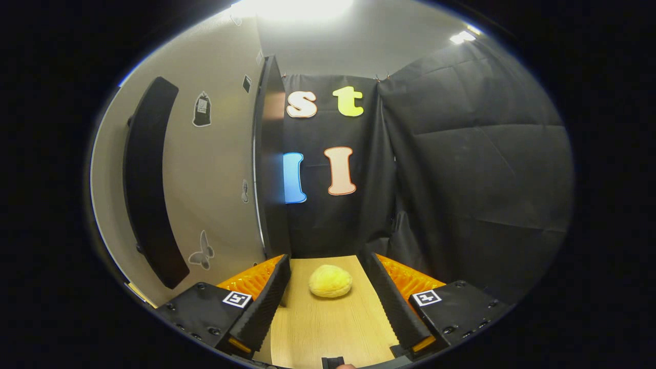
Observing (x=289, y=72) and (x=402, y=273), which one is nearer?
(x=402, y=273)

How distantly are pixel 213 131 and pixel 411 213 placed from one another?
36.14 inches

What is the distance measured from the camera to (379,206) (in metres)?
0.940

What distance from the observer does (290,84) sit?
87.5cm

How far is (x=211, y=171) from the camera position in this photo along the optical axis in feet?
0.582

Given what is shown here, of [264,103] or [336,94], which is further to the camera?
[336,94]

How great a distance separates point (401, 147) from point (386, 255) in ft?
2.410

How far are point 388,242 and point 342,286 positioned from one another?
0.539m

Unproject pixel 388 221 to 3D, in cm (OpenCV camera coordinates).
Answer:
(36.1, 22.9, 92.3)

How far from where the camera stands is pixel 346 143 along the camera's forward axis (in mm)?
945

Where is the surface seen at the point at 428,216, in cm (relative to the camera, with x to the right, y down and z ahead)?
(47.2, 15.0, 66.6)

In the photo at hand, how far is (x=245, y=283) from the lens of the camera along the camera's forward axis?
0.087 meters

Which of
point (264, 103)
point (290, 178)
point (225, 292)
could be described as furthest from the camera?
point (290, 178)

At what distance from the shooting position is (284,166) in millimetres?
849

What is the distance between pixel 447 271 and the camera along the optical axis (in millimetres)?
507

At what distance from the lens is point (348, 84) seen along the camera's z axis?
94.6 cm

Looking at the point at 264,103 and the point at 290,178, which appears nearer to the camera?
the point at 264,103

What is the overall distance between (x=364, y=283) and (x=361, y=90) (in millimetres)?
1299

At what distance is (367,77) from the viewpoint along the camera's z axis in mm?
986

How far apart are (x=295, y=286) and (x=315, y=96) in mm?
1194

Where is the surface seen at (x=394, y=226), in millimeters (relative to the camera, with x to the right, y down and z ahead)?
(398, 264, 907)

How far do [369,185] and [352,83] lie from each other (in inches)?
33.46

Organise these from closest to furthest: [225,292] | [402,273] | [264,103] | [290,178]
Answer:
[225,292] < [402,273] < [264,103] < [290,178]
